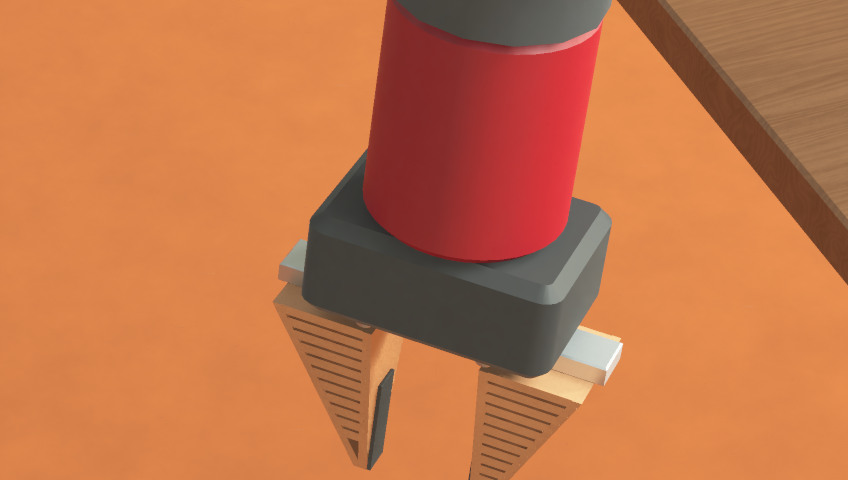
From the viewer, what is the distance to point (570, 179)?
74.5 cm

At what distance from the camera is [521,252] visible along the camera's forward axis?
74.3 cm

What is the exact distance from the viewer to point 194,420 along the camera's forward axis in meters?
2.108

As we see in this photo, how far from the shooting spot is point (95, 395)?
212.5 cm

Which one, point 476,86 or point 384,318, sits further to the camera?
point 384,318

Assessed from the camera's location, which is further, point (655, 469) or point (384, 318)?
point (655, 469)

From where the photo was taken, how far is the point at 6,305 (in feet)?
7.213

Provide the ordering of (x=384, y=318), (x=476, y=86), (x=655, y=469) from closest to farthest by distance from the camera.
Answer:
(x=476, y=86), (x=384, y=318), (x=655, y=469)

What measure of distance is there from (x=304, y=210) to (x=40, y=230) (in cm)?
20.7

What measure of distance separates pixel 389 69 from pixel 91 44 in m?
1.753

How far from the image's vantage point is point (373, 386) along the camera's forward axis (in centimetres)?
79.3

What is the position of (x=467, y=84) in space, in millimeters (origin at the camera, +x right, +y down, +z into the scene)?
(11, -38, 711)

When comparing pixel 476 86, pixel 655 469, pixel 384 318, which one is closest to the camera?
pixel 476 86

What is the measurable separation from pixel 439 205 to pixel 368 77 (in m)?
1.704

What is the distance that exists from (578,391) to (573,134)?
2.88 inches

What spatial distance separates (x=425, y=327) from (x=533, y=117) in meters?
0.070

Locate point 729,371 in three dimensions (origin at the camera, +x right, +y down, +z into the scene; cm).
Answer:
(22.8, 9.8, 216.5)

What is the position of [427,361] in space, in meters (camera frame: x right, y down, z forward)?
(0.003, 0.090, 2.164)

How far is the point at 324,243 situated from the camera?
754 mm

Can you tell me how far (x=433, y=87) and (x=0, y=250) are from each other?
1567 millimetres

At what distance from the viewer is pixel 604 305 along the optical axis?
2.218m

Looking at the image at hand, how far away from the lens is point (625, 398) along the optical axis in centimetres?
214.0

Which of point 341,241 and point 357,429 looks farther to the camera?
point 357,429
